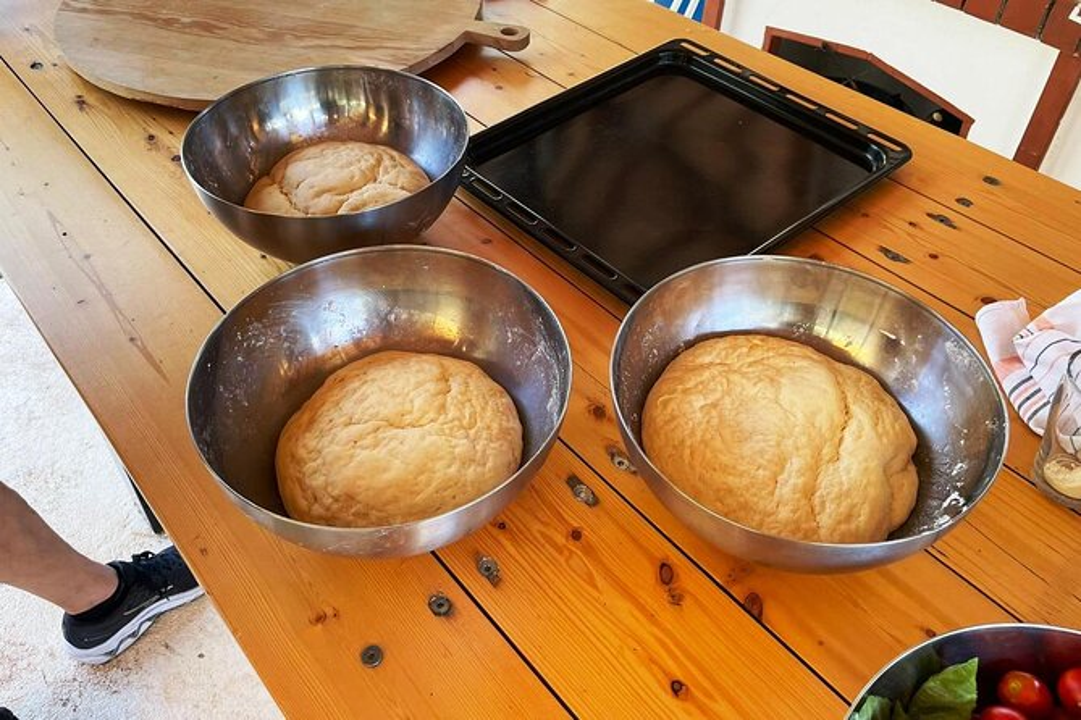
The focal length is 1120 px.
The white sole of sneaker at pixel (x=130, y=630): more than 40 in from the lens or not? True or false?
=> true
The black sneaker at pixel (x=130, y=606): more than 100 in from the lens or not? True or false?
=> false
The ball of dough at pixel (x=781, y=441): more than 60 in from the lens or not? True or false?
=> false
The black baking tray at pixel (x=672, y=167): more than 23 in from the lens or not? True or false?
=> true
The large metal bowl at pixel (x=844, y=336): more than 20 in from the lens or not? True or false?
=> true
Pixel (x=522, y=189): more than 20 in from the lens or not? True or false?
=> true
